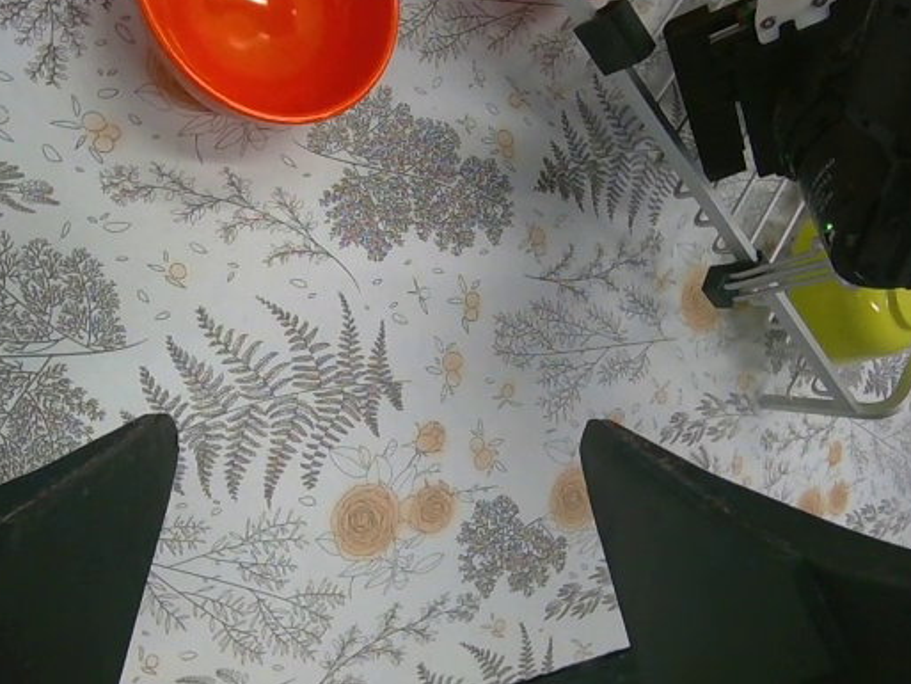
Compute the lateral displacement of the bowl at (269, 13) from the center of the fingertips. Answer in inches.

2.0 in to the left

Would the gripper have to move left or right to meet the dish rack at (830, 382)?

Right

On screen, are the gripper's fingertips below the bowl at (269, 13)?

Yes

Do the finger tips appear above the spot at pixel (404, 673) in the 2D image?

Yes

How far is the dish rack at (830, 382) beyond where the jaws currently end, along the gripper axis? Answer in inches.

Approx. 7.6 in

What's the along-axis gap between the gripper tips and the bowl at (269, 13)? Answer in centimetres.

Approx. 22.3 cm

